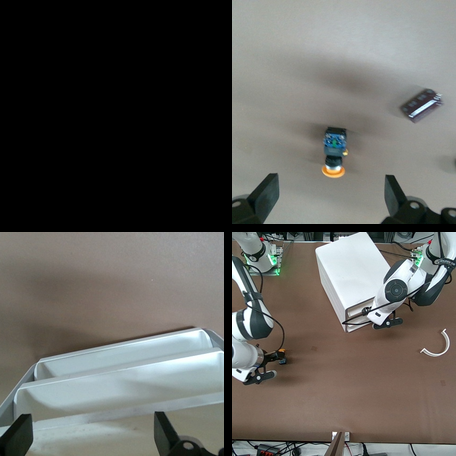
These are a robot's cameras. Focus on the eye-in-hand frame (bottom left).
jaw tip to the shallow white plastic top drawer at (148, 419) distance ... 48 millimetres
